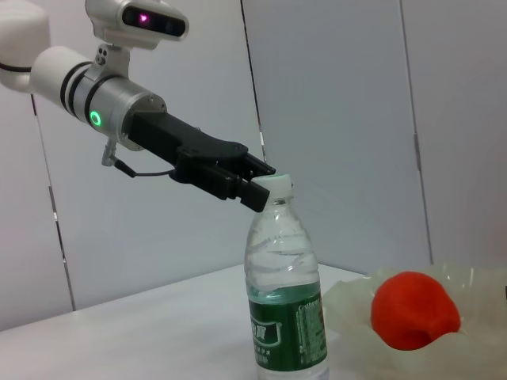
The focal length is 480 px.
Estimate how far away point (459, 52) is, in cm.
54.7
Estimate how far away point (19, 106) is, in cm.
77.0
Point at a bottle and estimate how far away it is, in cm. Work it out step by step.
Position in the image: (280, 260)
Edges: (246, 282), (318, 275)
Apparent size = sqrt((318 - 246)^2 + (282 - 275)^2) = 72 px
Physical size: about 6.6 cm
Depth = focal length * physical size / apparent size = 480 * 6.6 / 72 = 44.0 cm
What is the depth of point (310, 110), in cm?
81.4
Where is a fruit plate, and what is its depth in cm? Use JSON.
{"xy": [472, 354], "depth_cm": 37.4}
